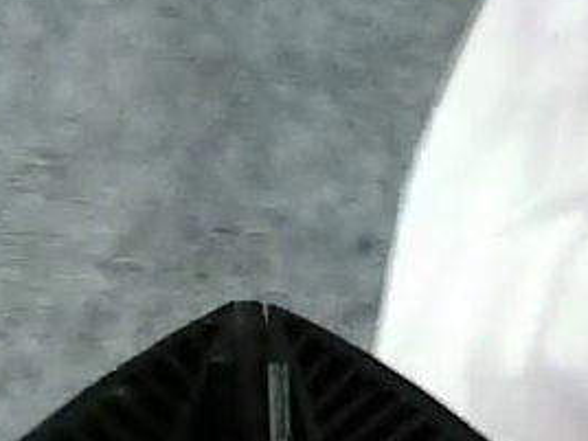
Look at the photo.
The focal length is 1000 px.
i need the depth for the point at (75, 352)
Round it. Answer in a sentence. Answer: From the lens, the point at (75, 352) is about 21 centimeters away.
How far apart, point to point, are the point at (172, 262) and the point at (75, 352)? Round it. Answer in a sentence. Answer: The direct distance between the point at (172, 262) and the point at (75, 352) works out to 3 centimeters.
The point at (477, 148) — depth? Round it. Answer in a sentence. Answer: The point at (477, 148) appears at a camera distance of 20 centimeters.
